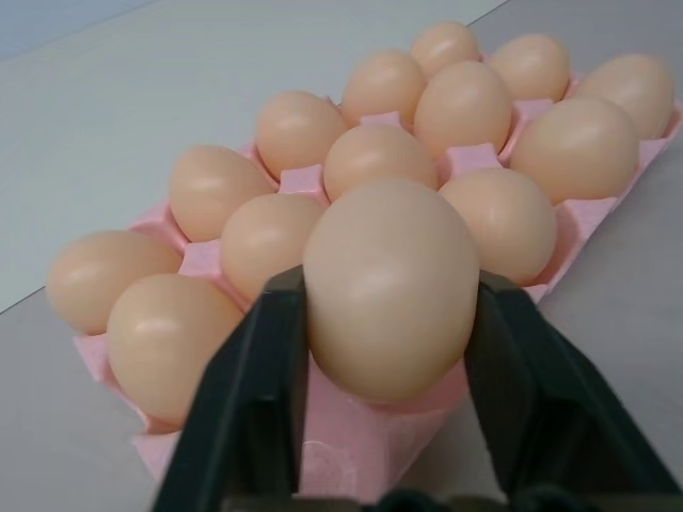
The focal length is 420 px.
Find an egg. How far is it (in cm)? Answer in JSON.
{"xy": [392, 288], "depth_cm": 7.7}
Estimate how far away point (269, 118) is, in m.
0.18
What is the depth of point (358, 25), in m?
0.37
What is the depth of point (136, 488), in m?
0.13
